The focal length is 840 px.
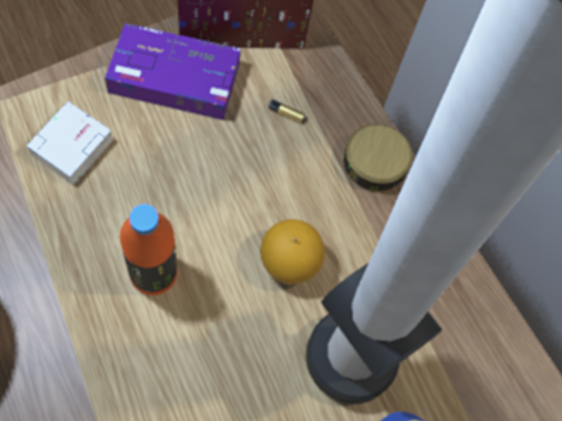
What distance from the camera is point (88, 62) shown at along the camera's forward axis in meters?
1.164

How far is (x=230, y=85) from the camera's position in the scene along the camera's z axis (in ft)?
3.696

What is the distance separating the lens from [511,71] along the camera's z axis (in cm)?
35.0

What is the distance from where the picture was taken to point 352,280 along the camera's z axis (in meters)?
0.832

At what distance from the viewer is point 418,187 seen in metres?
0.505

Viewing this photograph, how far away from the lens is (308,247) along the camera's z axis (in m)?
1.012

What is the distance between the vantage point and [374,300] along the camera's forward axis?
72.3cm
